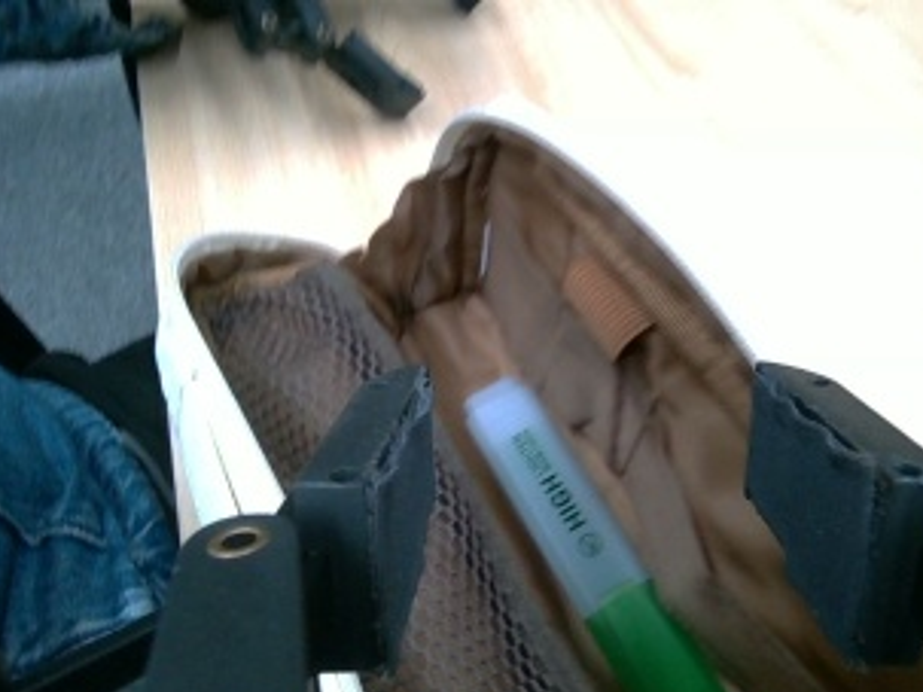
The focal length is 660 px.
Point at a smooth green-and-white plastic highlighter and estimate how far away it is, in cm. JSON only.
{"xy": [668, 678], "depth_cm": 18.0}
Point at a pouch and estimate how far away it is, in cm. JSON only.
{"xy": [516, 278], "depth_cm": 20.7}
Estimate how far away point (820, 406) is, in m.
0.085
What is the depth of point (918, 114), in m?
0.300
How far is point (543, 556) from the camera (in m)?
0.209
